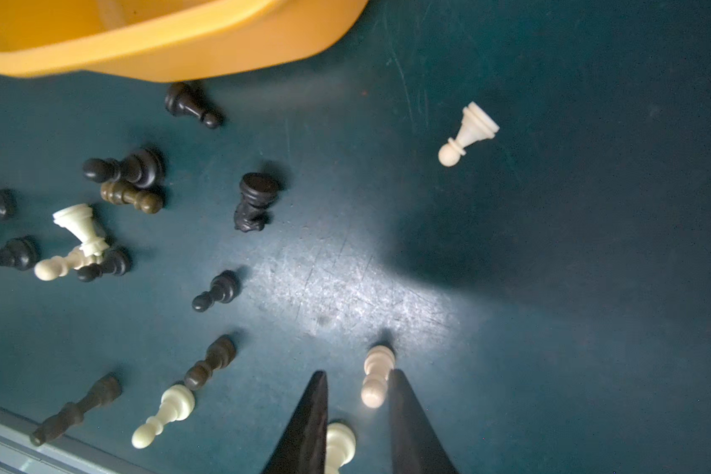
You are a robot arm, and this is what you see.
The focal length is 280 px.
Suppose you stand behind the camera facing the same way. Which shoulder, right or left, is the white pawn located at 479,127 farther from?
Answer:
left
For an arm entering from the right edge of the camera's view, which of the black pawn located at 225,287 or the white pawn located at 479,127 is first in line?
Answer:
the white pawn
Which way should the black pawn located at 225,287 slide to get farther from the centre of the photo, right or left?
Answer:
left
